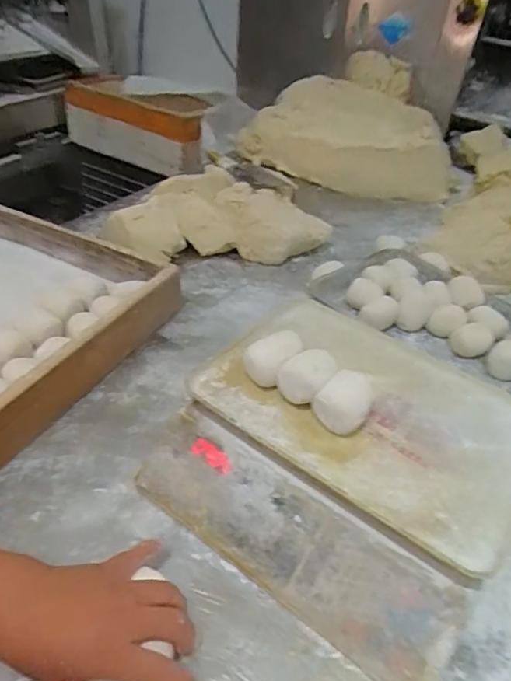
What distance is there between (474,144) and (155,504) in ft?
4.462

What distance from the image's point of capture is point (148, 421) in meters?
0.579

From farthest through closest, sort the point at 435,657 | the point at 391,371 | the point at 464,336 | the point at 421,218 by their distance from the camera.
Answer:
1. the point at 421,218
2. the point at 464,336
3. the point at 391,371
4. the point at 435,657

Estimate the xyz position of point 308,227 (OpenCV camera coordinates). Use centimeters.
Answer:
(9.8, -20.8, 87.0)

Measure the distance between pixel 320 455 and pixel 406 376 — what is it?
16.2 centimetres

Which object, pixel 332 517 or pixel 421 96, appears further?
pixel 421 96

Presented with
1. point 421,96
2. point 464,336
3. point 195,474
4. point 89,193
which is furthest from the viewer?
point 89,193

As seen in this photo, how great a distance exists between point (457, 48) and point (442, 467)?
4.590 ft

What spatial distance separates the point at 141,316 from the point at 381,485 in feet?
1.300

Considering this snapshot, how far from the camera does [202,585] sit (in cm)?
43.2

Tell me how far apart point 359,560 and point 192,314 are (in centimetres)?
46.6

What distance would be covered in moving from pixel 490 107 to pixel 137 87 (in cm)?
131.9

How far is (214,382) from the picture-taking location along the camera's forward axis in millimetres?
506

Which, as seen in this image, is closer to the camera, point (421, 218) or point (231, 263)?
point (231, 263)

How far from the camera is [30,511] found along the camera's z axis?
477mm

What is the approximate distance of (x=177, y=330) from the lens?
28.32 inches

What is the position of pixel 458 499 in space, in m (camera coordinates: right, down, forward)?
(0.183, 0.143, 0.409)

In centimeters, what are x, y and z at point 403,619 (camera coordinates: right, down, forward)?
(12.3, 23.1, 37.5)

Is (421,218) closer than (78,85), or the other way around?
(421,218)

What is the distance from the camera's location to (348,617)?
0.392 metres

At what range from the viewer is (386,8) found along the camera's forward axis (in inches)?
57.62

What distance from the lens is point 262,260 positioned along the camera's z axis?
34.42 inches

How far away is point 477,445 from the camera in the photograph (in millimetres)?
460
